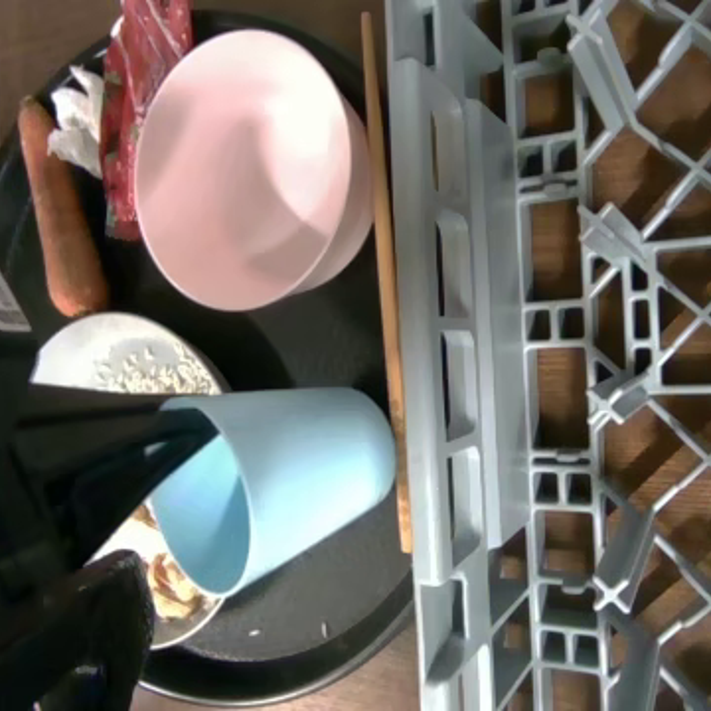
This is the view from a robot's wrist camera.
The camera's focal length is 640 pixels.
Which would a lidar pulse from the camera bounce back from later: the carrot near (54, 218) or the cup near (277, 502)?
the carrot
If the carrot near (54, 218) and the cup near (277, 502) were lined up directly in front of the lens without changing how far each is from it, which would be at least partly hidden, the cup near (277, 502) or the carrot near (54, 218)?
the carrot
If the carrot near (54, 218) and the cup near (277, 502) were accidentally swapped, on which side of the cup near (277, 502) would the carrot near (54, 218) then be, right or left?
right
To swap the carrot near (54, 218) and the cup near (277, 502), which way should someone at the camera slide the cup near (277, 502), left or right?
left
